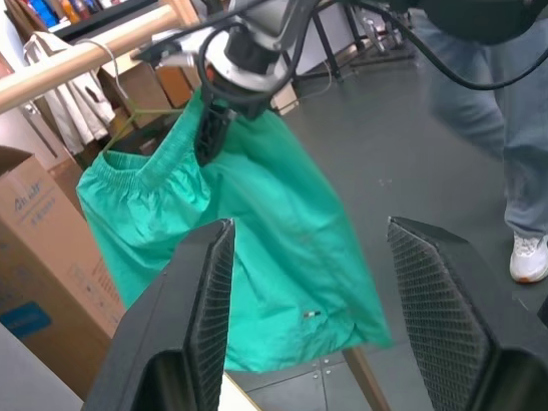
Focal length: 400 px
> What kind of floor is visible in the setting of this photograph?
The setting is an indoor space with a smooth grey floor.
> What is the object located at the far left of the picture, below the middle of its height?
It is a brown cardboard box with printed markings.
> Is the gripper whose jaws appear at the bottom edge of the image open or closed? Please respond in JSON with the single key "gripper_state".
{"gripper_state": "open"}
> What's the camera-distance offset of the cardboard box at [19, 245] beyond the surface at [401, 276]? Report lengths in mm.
by 925 millimetres
